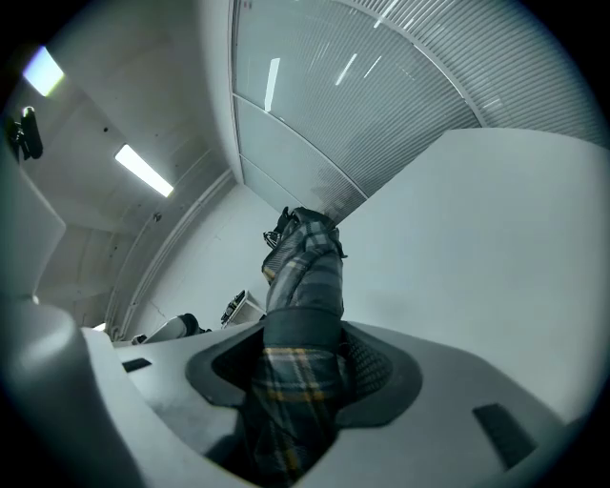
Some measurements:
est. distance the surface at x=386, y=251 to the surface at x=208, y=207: 335 cm
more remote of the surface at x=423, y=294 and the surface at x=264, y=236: the surface at x=264, y=236
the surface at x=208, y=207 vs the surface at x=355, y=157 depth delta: 168 cm
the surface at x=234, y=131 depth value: 144 cm
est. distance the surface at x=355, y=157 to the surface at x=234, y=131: 156 cm
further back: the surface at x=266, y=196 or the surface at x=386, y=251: the surface at x=266, y=196
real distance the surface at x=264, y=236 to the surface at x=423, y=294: 186 cm
